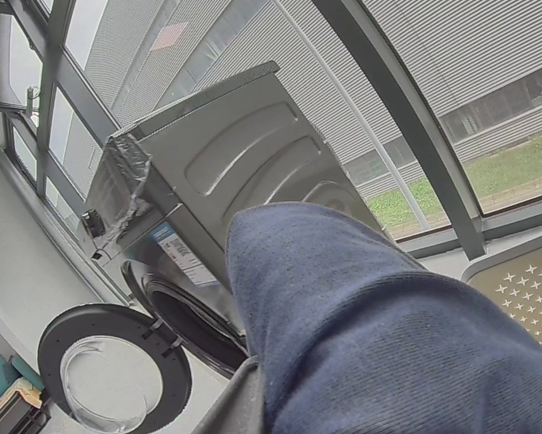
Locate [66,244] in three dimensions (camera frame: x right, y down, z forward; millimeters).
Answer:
(-2693, 389, 3504)

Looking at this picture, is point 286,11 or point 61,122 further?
point 61,122

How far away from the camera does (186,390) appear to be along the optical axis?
2.599ft

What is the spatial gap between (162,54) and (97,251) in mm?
976

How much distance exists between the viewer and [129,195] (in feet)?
1.179

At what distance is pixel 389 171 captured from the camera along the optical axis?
0.964 meters

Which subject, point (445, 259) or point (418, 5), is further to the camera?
point (445, 259)

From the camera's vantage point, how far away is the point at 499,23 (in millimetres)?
573

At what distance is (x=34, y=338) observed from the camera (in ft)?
9.303

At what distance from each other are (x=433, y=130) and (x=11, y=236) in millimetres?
4504

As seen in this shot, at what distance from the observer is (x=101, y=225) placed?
0.517 m

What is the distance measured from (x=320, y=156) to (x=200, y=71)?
0.826 meters

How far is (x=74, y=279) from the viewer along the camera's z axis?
138.97 inches

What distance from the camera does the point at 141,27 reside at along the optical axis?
1161 millimetres

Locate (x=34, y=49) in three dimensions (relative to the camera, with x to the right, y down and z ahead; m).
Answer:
(-1.553, -1.063, 1.469)

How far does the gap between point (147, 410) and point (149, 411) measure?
3.7 centimetres

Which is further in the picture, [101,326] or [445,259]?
[445,259]
